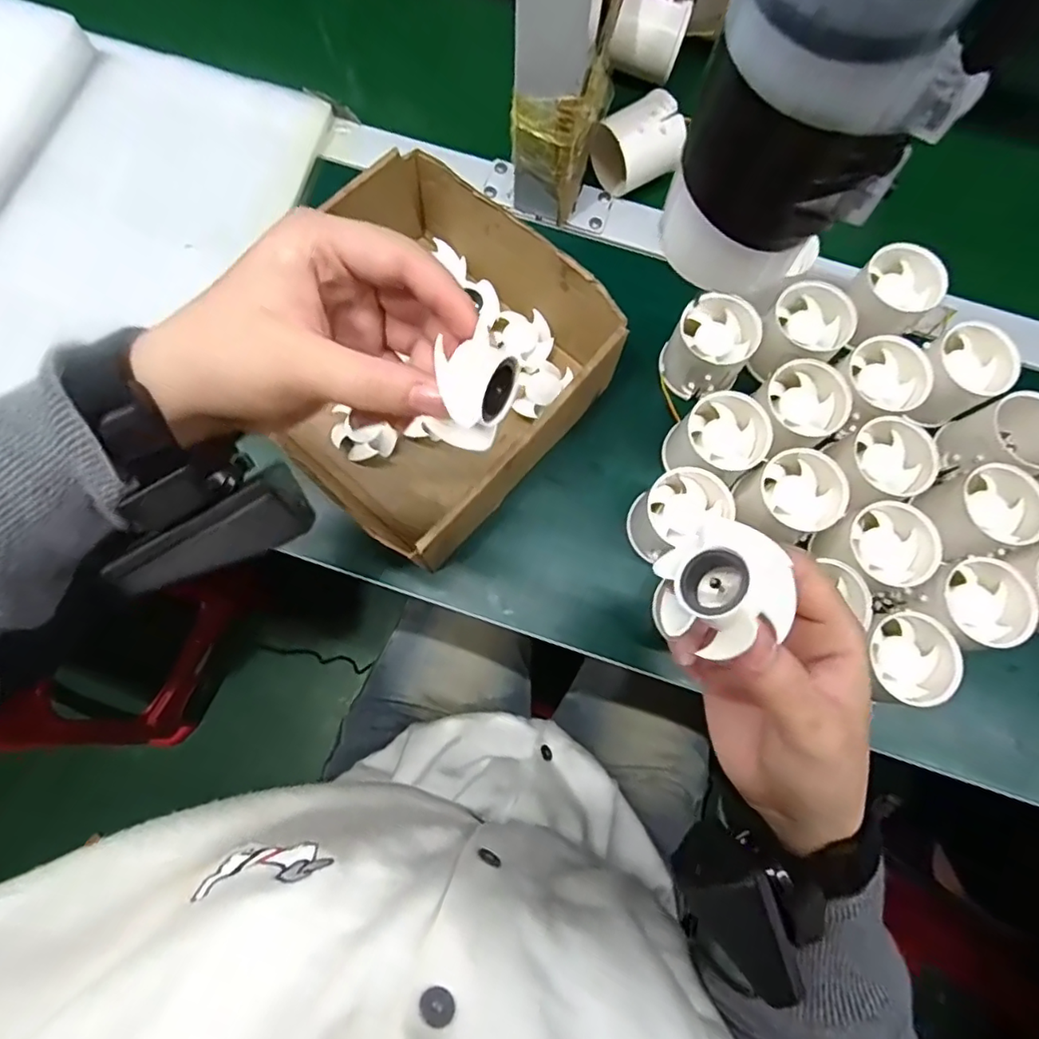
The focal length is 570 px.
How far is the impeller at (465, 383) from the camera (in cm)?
18.6
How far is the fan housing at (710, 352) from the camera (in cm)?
38.4
